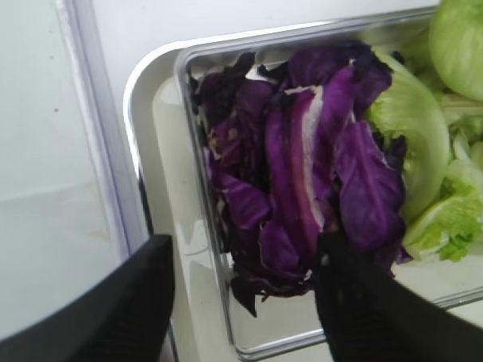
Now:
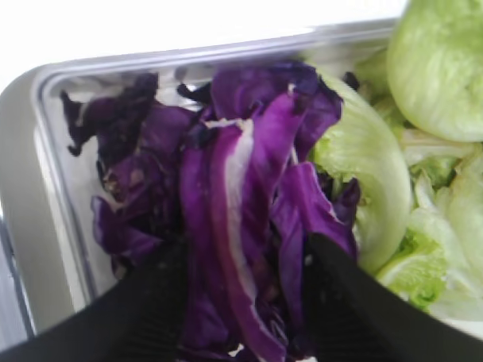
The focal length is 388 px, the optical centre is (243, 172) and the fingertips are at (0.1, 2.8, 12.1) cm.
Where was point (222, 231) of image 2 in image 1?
[299, 171]
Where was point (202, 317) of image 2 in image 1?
[279, 245]
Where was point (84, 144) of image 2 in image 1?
[199, 108]
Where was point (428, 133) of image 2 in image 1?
[463, 96]
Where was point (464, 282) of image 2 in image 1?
out of view
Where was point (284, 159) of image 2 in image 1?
[346, 116]
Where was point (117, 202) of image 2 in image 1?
[217, 154]
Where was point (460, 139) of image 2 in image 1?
out of view
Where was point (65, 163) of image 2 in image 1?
[192, 119]
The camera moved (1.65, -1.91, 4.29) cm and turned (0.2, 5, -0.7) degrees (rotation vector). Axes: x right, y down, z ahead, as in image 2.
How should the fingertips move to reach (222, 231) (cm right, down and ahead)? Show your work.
In image 1: (299, 171)
Lens distortion: small
Without the rotation = (299, 171) rotated by (-0.2, -5, 0.7) degrees = (265, 173)
Disparity in y = 173 - 231 = -58 px
Pixels from centre = 173 - 172 = 1 px
Depth = (focal length * move down - pixels from centre * move ahead) / disparity = (388 * (-1.91) - 1 * 4.29) / (-58) = (-741.08 - 4.29) / (-58) = -745.37 / (-58) = 12.9 cm
Right of the camera = (x - centre x) * depth / focal length = (222 - 243) * 12.9 / 388 = -0.7 cm
Down from the camera = (y - centre y) * depth / focal length = (231 - 172) * 12.9 / 388 = 2.0 cm
Offset = (right, down, depth) - fingertips = (-0.7, 2.0, 12.9) - (0.1, 2.8, 12.1) = (-0.8, -0.8, 0.8) cm
Between the fingers? maybe
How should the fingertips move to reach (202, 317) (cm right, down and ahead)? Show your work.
In image 1: (279, 245)
Lens distortion: small
Without the rotation = (279, 245) rotated by (-0.2, -5, 0.7) degrees = (244, 246)
Disparity in y = 246 - 317 = -71 px
Pixels from centre = 246 - 172 = 74 px
Depth = (focal length * move down - pixels from centre * move ahead) / disparity = (388 * (-1.91) - 74 * 4.29) / (-71) = (-741.08 - 317.46) / (-71) = -1058.54 / (-71) = 14.9 cm
Right of the camera = (x - centre x) * depth / focal length = (202 - 243) * 14.9 / 388 = -1.6 cm
Down from the camera = (y - centre y) * depth / focal length = (317 - 172) * 14.9 / 388 = 5.6 cm
Offset = (right, down, depth) - fingertips = (-1.6, 5.6, 14.9) - (0.1, 2.8, 12.1) = (-1.7, 2.8, 2.8) cm
Between the fingers? no
